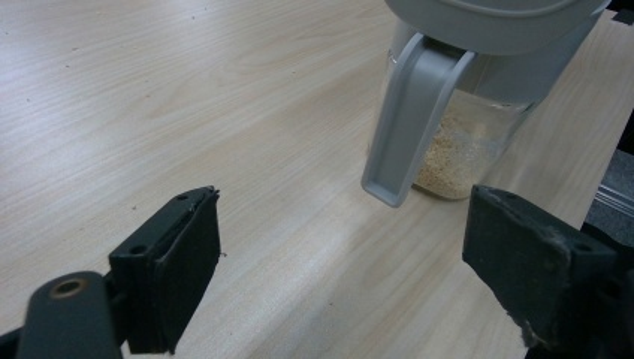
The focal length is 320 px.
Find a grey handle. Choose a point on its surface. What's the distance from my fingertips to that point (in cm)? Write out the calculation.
Where the fingertips would meet: pixel (346, 198), depth: about 11.2 cm
Grey handle: pixel (432, 63), depth: about 11.6 cm
Ahead = object depth - fingertip depth = 11.6 - 11.2 = 0.4 cm
Right of the fingertips: about 3.2 cm
Down from the fingertips: about -4.8 cm
Total distance = sqrt(ahead^2 + right^2 + down^2) = sqrt(0.4^2 + 3.2^2 + (-4.8)^2) = 5.8 cm
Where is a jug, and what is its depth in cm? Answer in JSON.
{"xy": [498, 81], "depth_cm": 12.7}
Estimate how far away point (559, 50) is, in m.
0.120
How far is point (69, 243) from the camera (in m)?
0.147
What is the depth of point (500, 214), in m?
0.081
